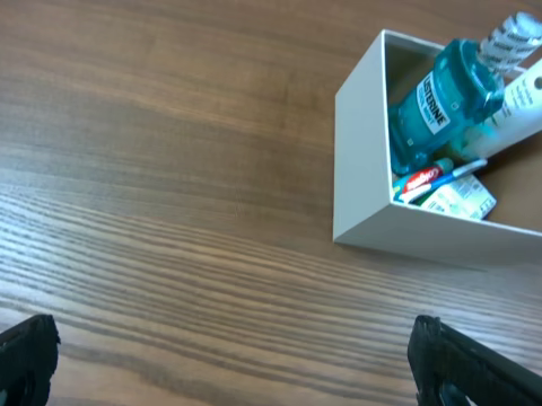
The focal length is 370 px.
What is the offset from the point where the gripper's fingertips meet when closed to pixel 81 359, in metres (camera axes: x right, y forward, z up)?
(-0.137, 0.176, -0.088)

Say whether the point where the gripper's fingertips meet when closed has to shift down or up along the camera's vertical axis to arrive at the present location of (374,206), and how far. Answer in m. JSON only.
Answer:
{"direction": "up", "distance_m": 0.031}

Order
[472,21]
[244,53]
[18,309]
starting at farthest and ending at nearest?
1. [472,21]
2. [244,53]
3. [18,309]

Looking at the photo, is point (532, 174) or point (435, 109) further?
point (532, 174)

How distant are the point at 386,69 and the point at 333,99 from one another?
0.070 m

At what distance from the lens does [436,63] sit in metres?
0.349

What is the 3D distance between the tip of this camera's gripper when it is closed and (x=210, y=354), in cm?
22.9

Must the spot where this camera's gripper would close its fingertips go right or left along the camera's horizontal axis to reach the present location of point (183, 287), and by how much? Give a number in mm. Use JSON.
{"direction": "left", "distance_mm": 67}

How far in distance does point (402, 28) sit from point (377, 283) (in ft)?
1.235

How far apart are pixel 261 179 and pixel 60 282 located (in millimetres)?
207

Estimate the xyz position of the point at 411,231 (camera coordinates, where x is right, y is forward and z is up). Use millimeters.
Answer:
(120, 329, -25)

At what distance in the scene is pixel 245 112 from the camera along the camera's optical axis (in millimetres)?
405

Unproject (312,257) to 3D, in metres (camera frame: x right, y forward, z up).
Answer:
(0.039, 0.360, -0.053)

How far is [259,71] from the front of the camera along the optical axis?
43.3cm

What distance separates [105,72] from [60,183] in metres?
0.135

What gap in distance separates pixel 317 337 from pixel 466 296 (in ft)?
0.560

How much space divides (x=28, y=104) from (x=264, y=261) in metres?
0.276

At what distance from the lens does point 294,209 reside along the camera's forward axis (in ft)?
1.230

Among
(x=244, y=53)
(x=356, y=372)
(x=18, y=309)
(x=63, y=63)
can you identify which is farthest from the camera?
(x=244, y=53)

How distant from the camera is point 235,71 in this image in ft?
1.389

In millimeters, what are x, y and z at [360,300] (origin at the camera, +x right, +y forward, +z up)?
(84, 357, -93)

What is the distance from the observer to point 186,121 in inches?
14.94

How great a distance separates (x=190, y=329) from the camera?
0.993 ft

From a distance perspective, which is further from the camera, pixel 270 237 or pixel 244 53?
pixel 244 53

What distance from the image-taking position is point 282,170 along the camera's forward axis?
38.9 centimetres

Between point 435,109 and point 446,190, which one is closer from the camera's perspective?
point 435,109

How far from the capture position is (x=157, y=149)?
35.7cm
